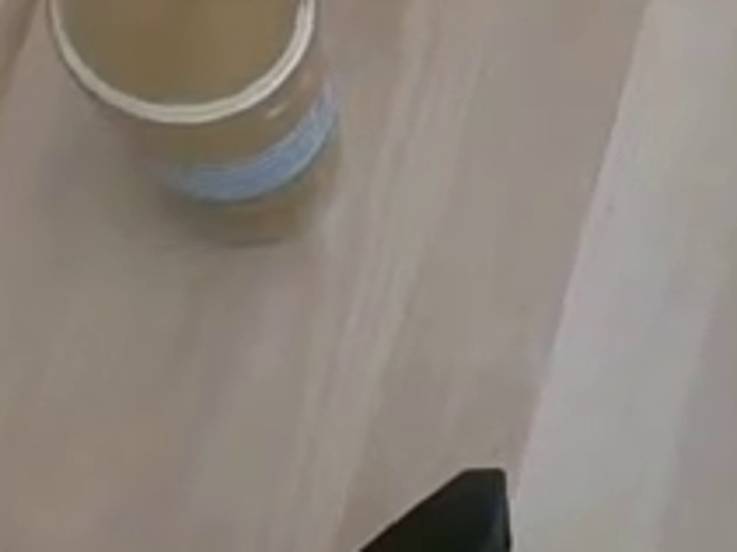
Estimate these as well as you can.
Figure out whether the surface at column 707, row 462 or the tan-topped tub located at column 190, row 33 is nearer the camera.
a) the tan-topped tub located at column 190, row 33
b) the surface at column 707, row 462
a
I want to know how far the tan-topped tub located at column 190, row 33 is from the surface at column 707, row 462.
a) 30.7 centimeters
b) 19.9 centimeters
b
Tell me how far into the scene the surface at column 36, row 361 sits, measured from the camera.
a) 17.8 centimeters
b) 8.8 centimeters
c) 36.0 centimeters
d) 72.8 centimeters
c
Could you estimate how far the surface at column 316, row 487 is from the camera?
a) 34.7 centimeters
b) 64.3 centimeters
a
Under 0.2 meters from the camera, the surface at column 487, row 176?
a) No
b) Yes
a
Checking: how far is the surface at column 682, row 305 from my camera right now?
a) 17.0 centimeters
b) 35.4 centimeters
b
